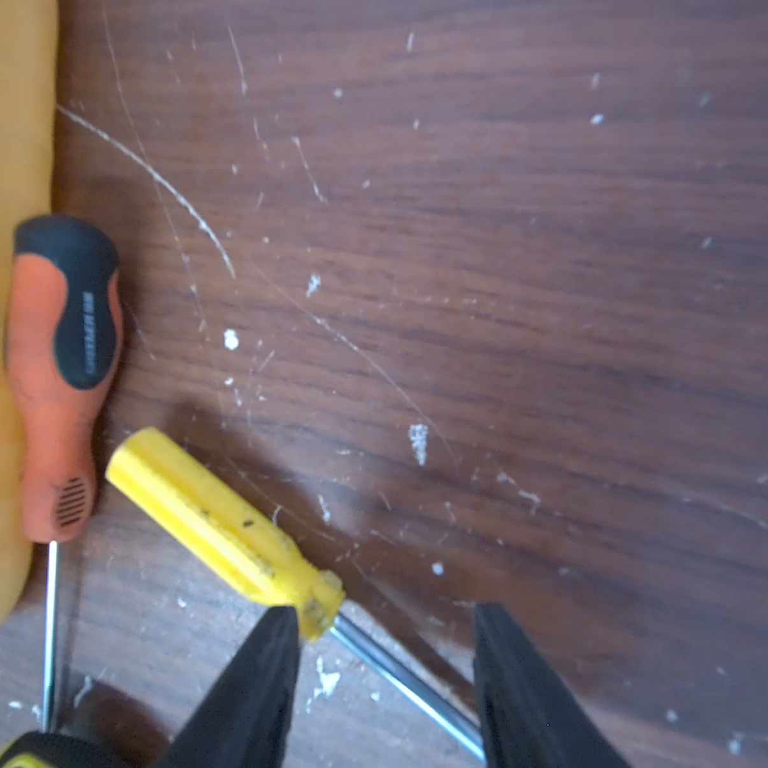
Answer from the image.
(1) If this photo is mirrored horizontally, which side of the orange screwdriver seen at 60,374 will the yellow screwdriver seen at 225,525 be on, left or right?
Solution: left
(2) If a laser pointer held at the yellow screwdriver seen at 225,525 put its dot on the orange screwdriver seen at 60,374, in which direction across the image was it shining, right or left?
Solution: left
